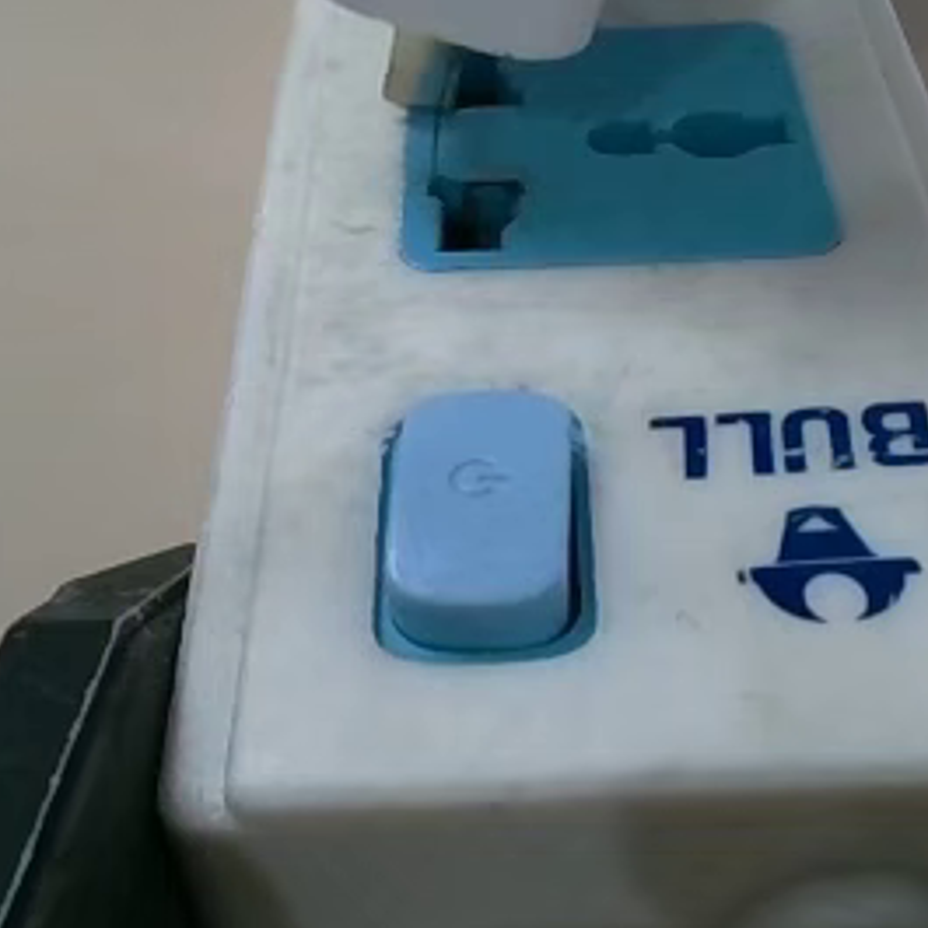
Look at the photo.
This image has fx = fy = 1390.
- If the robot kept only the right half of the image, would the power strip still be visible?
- Yes.
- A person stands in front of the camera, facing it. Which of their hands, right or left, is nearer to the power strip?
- Left.
